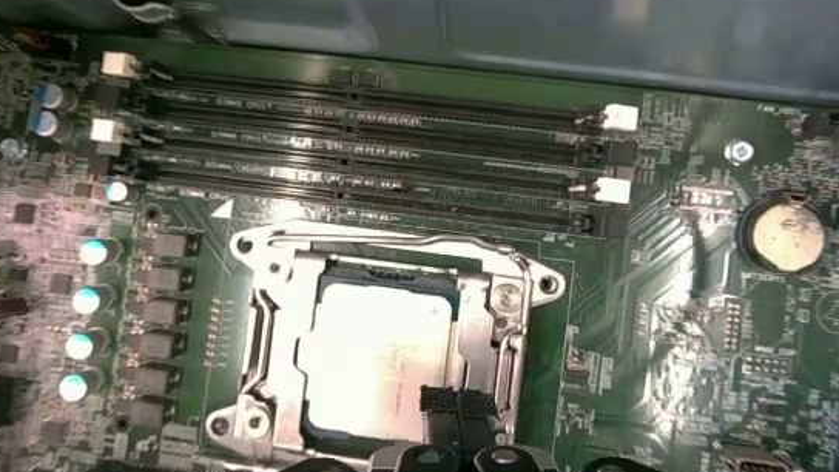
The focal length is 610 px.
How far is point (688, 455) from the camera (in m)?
0.179
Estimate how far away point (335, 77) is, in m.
0.193
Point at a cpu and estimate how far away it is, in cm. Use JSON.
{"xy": [378, 357], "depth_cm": 17.8}
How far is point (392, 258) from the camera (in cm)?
18.4
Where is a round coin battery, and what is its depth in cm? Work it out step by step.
Position in the image: (779, 235)
Edge pixels: (754, 201), (803, 268)
Size in the image = sqrt((803 - 754)^2 + (268 - 201)^2) = 83 px
Real size ≈ 2.3 cm
Depth = focal length * real size / size in the image = 610 * 2.3 / 83 = 16.9 cm
